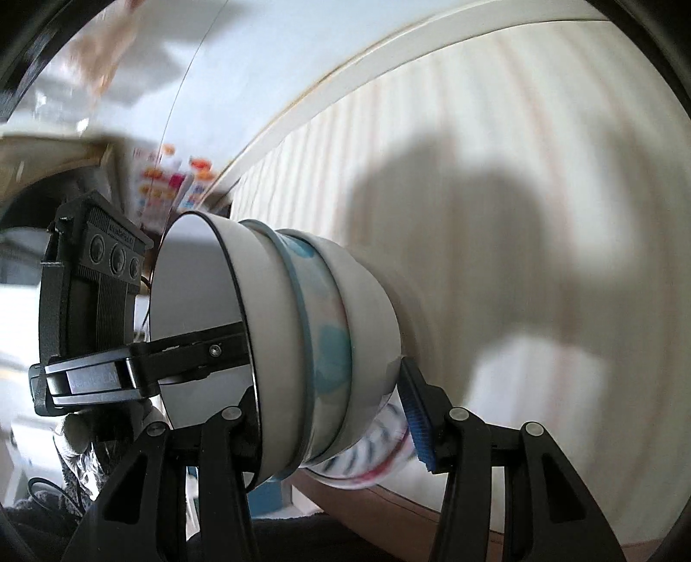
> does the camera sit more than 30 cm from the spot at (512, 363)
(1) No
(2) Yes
(1)
